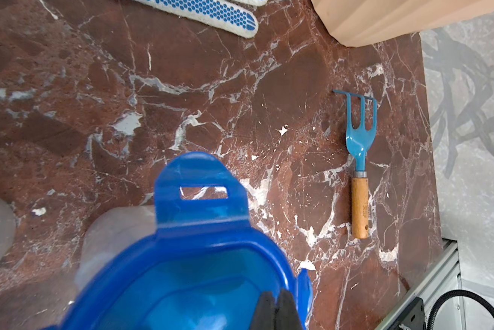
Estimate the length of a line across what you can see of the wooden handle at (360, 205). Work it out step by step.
True size ~ 8.0 cm
Edge pixels: (360, 177), (360, 238)
Size in the image = 238 - 177 = 61 px
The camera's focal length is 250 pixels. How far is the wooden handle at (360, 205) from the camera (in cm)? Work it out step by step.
Distance = focal length * true size / size in the image = 250 * 8.0 / 61 = 32.8 cm
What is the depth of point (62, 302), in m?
0.17
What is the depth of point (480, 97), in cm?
52.9
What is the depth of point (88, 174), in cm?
18.4
